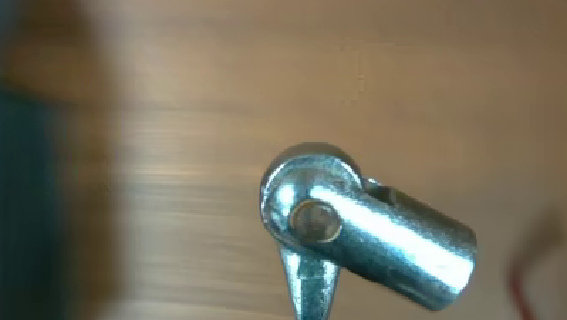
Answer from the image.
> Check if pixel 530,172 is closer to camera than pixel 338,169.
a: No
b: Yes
a
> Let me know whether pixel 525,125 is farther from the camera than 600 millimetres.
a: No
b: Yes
a
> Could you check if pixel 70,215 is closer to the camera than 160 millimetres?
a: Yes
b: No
b
